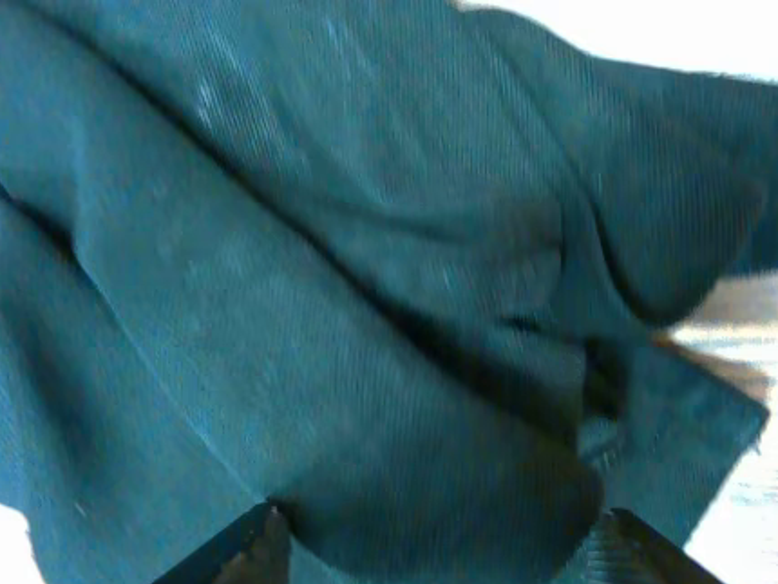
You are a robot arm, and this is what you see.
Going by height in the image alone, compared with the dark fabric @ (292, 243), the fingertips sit lower.
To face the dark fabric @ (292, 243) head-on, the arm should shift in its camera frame up.
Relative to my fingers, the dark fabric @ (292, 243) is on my left.
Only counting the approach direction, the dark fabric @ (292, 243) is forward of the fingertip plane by 3.2 cm.
